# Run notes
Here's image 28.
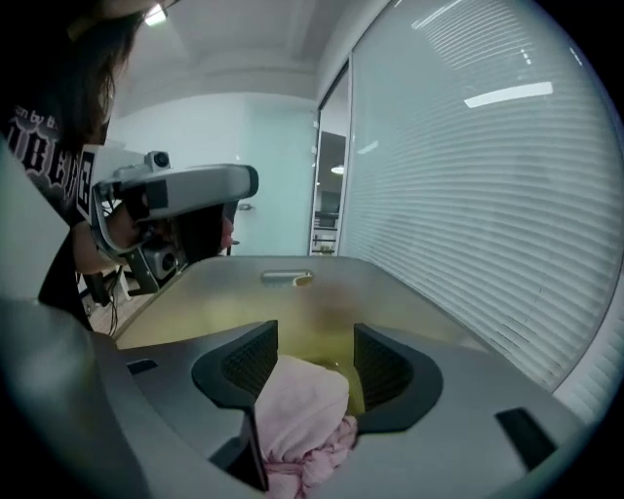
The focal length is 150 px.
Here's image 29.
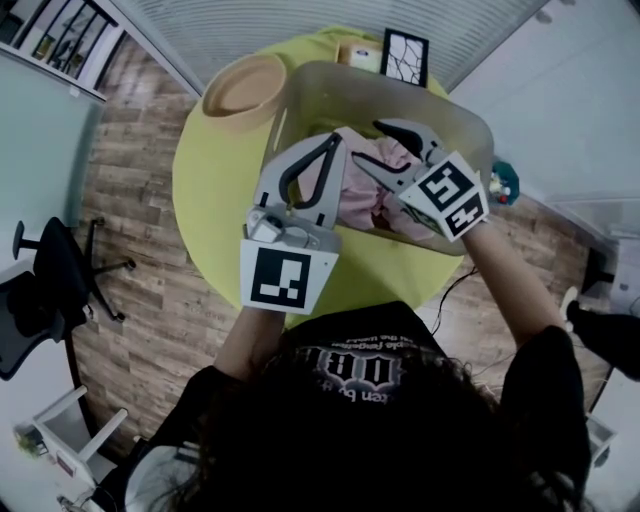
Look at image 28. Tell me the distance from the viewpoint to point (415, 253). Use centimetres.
Relative to the camera, point (415, 253) sits at a depth of 43.3 cm.

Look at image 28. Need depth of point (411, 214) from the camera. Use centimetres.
The camera is separated from point (411, 214) by 44.4 cm.

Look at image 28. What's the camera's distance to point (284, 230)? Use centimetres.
The z-distance from the camera to point (284, 230) is 181.4 cm.

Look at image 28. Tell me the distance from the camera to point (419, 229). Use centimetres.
Measured from the camera, point (419, 229) is 41.4 cm away.

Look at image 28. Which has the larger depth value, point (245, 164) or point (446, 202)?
Measured from the camera, the farther of point (245, 164) and point (446, 202) is point (245, 164).

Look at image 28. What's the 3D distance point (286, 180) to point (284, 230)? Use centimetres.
distance from point (286, 180) to point (284, 230) is roughly 60.5 cm

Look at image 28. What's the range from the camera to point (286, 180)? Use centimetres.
The depth at point (286, 180) is 163.3 cm.

